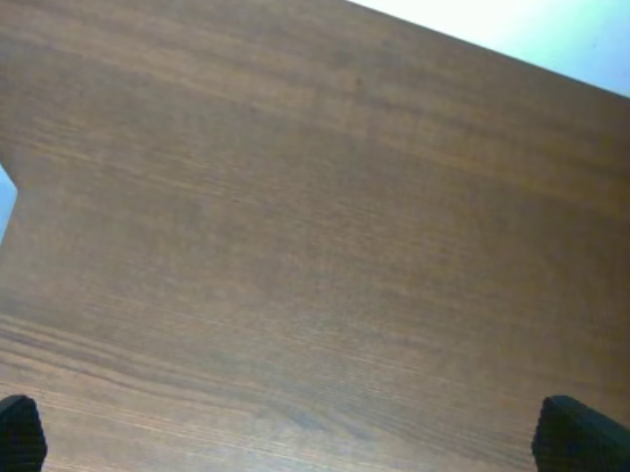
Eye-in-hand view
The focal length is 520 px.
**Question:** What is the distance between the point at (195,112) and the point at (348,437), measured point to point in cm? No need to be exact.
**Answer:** 33 cm

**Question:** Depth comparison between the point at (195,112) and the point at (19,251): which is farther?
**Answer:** The point at (195,112)

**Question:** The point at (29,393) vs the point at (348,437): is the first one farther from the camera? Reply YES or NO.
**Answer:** NO

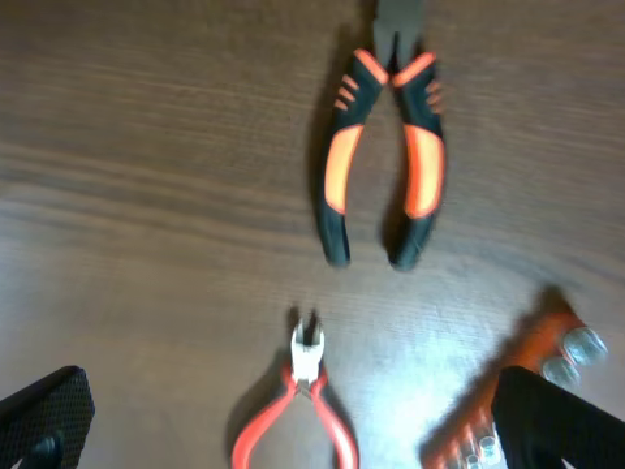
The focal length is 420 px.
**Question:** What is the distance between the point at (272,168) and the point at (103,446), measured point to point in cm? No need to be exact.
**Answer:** 19 cm

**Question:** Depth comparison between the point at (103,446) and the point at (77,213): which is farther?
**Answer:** The point at (103,446)

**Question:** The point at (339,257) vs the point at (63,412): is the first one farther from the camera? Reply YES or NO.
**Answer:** YES

